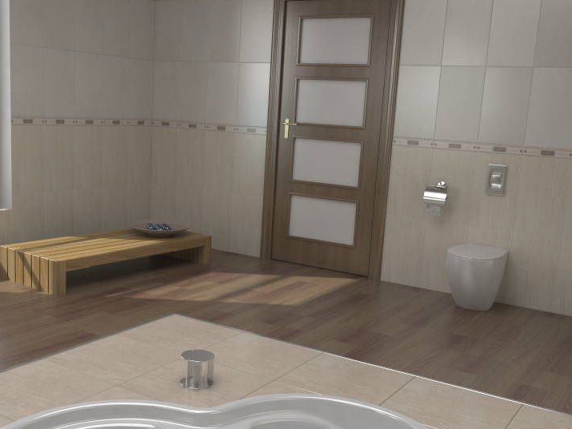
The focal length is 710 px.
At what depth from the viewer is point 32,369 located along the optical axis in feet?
10.4

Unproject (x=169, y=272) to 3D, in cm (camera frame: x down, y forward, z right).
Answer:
(43, 515, -86)

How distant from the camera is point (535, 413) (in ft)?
10.1

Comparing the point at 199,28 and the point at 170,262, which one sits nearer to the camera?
the point at 170,262

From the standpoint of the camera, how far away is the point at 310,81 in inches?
217

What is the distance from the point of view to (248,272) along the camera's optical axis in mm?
5306

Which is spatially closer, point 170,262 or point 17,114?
point 17,114

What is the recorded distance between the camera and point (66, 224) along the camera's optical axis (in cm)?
558

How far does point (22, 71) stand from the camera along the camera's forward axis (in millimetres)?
5049

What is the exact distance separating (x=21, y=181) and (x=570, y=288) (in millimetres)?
3885

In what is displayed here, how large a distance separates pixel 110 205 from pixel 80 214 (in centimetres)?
35

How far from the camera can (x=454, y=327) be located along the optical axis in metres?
4.26

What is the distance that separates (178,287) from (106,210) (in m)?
1.51

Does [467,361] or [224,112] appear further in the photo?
[224,112]

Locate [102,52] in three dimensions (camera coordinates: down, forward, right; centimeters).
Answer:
(-130, 570, -147)

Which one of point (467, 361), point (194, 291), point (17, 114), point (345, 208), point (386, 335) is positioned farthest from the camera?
point (345, 208)

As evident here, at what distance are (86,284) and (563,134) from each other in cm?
325

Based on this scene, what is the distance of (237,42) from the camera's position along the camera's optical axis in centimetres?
576

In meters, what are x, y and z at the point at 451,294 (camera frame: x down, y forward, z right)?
(0.57, 5.04, 1.17)

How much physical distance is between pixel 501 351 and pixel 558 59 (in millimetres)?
1923

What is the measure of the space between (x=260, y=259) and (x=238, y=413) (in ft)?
9.63

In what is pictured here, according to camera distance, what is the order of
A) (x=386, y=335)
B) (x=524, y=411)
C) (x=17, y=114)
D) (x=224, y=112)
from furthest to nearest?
(x=224, y=112) → (x=17, y=114) → (x=386, y=335) → (x=524, y=411)

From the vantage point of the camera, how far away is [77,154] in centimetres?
559
